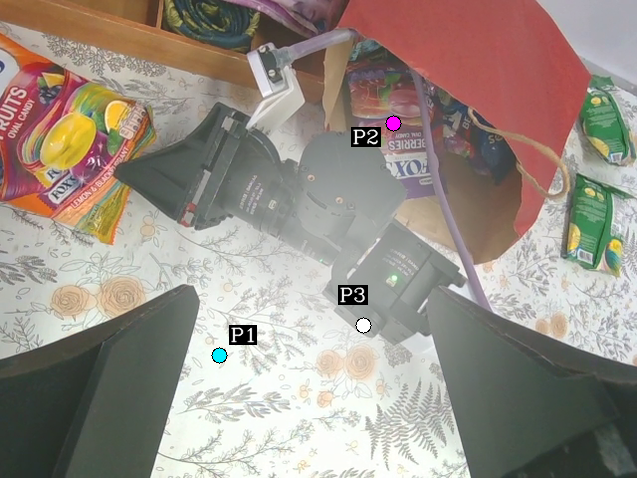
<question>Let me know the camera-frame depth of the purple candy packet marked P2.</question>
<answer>44.8 centimetres</answer>
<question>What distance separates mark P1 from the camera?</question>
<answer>38.1 centimetres</answer>
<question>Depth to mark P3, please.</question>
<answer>29.0 centimetres</answer>
